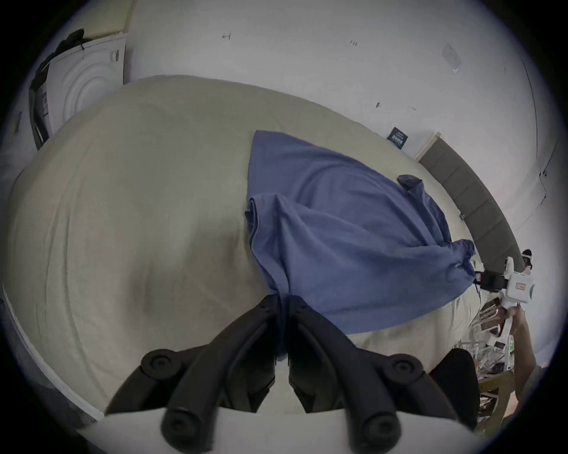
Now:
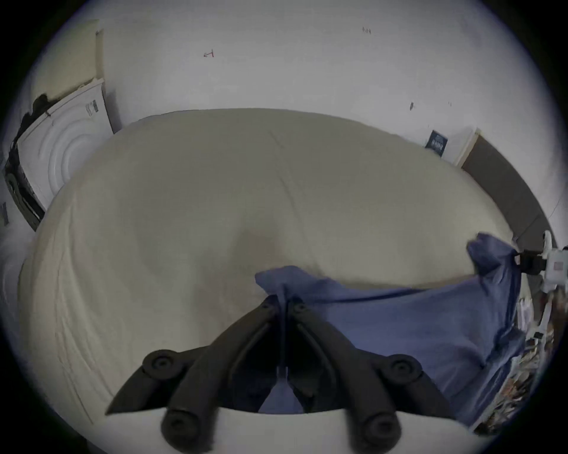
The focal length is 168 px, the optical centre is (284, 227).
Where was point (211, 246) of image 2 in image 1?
[237, 127]
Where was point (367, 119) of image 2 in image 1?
[339, 108]
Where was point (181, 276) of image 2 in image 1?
[220, 132]
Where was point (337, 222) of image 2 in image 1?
[305, 136]
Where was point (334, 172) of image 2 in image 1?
[306, 121]
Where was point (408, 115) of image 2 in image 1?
[374, 111]
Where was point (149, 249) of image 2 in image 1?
[196, 123]
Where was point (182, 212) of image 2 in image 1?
[217, 115]
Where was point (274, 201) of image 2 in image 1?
[271, 121]
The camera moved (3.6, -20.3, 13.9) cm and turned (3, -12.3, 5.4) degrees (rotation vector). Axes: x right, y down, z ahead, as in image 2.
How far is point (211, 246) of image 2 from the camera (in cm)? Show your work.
In image 1: (237, 127)
Lens distortion: too large to triangulate
Depth ≈ 17.9 cm
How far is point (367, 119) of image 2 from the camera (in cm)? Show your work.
In image 1: (339, 108)
Lens distortion: too large to triangulate
Depth ≈ 65.7 cm
